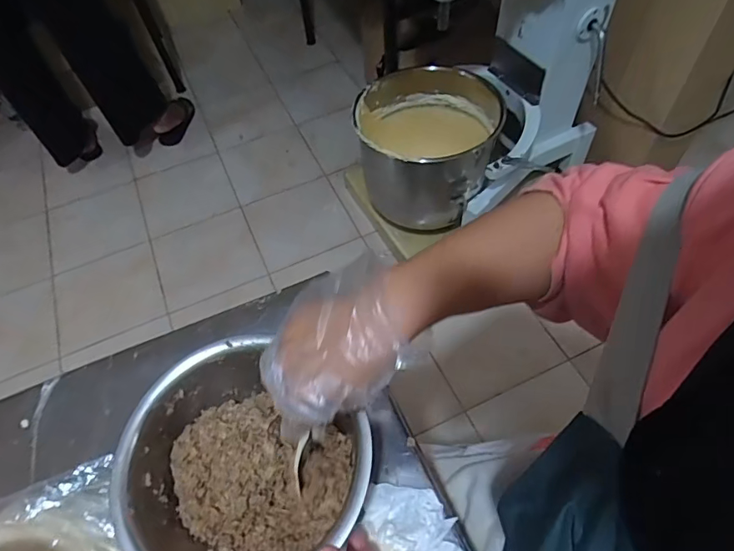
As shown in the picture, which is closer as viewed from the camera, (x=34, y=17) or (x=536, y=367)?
(x=536, y=367)

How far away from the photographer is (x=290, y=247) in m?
1.554

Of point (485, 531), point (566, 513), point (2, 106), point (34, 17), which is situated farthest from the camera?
point (2, 106)

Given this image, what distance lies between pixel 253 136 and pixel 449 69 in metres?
0.815

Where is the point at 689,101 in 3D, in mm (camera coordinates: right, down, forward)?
(802, -433, 1206)

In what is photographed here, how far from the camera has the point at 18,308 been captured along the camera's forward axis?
4.378 feet

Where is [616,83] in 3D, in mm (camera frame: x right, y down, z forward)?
(613, -472, 1190)

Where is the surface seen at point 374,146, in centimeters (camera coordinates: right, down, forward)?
(1.6, -28.9, 108.7)

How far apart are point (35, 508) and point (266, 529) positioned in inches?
7.70

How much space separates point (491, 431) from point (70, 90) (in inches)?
62.63

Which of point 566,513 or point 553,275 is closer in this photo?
point 566,513

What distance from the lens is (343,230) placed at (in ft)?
5.056

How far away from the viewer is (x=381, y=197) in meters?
1.213

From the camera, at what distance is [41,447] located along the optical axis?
45.8 centimetres

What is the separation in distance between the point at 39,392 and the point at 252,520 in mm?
273

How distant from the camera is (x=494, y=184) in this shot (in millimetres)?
1238

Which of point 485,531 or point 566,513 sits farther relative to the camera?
point 485,531

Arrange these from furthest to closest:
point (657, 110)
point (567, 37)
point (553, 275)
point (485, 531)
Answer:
point (657, 110) → point (567, 37) → point (485, 531) → point (553, 275)

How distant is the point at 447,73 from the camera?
1274mm

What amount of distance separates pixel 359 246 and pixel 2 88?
1.189 meters

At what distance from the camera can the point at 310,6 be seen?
1.867 metres

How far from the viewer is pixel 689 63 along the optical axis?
3.638 feet

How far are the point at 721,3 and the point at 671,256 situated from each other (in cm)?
107.9
